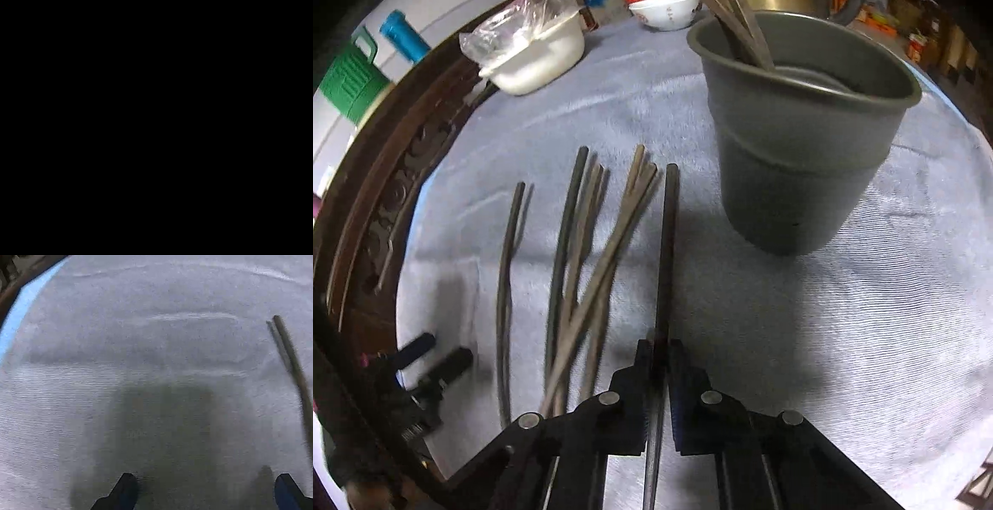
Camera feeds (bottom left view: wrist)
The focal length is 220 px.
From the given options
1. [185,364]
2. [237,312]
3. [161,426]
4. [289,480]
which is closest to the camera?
[289,480]

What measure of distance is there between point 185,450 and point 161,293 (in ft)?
0.502

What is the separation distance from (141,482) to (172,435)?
0.108 ft

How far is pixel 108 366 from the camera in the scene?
0.517 ft

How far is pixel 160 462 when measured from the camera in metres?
0.116

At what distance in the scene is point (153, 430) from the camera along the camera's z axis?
0.127m

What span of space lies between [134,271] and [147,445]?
0.207 metres

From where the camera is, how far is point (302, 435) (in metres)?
0.112

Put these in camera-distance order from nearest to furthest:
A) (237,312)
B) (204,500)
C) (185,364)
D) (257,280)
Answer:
(204,500) < (185,364) < (237,312) < (257,280)

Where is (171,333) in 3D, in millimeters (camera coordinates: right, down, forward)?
(11, -39, 169)

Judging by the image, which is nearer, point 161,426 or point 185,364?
point 161,426

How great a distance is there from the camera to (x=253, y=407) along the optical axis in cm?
12.7

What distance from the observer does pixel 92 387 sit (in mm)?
149

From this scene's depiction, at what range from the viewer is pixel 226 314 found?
0.178 m

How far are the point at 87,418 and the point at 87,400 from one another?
0.046 feet

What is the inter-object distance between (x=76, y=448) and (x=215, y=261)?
25.6cm

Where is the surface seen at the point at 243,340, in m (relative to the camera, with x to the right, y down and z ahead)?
(0.067, -0.035, 0.159)

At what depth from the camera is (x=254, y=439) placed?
0.116 meters

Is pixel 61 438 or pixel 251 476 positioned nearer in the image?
pixel 251 476

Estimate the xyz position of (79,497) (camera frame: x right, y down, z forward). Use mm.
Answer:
(-49, 64, 110)

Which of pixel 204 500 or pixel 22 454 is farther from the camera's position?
pixel 22 454

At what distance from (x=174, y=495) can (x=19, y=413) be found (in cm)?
13.3

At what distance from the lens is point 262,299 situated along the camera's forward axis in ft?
0.621
